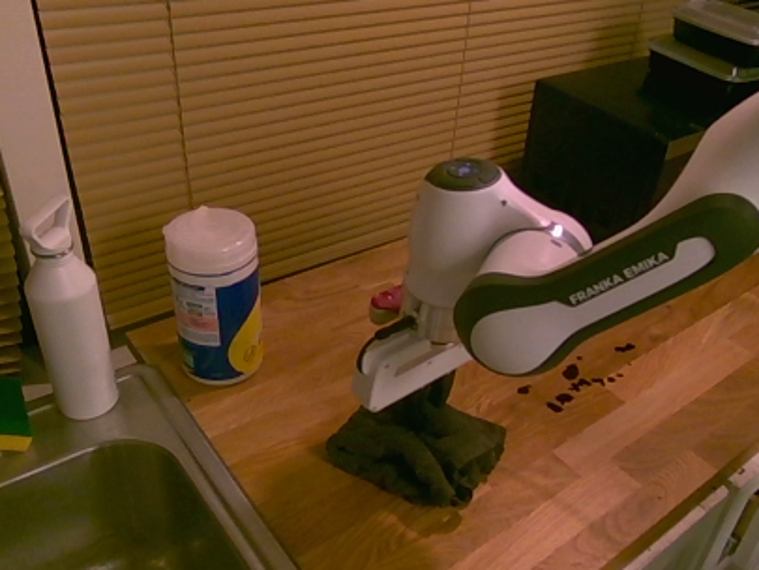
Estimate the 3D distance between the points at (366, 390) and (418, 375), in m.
0.06
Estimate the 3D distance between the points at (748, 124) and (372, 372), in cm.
41.3
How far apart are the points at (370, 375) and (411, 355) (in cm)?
4.7
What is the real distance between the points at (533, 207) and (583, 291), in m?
0.13
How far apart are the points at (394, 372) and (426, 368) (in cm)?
4.9
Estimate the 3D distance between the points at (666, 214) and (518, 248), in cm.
14.4
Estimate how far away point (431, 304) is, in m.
0.74
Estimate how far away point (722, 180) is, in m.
0.54
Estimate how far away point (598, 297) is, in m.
0.58
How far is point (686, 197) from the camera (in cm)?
55.1
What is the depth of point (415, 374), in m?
0.79
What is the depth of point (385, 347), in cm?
74.9
